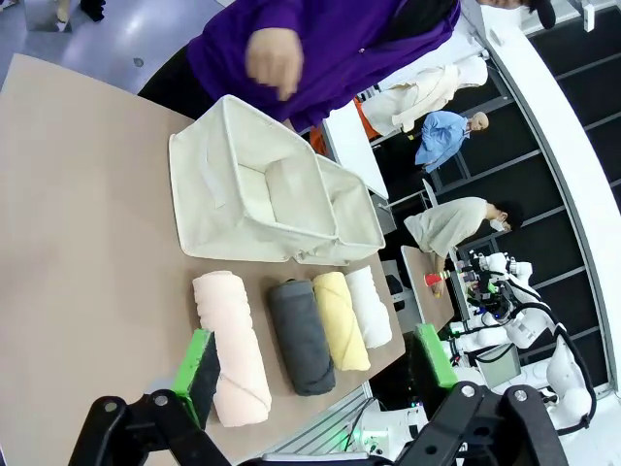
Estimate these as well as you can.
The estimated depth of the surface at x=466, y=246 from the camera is 4463 millimeters.
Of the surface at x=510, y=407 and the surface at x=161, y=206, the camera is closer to the surface at x=510, y=407.
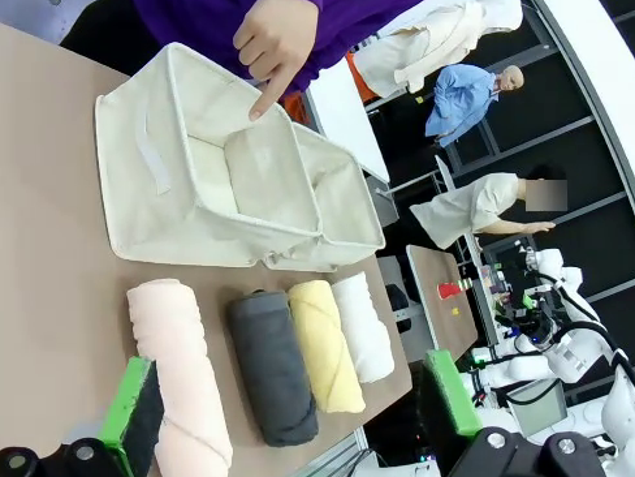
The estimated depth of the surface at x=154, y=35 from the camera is 758 millimeters.
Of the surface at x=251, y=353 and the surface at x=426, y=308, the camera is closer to the surface at x=251, y=353.
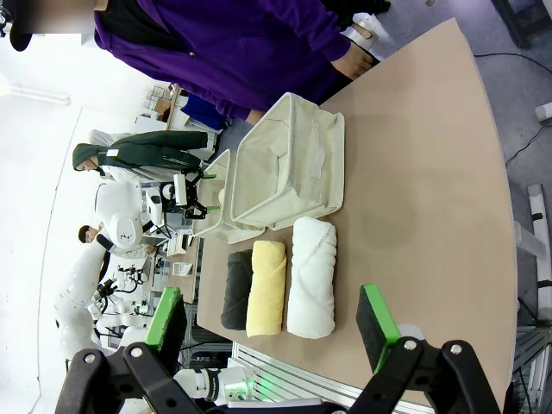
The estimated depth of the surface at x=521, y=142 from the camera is 950 millimeters.
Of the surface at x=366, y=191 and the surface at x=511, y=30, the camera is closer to the surface at x=366, y=191.
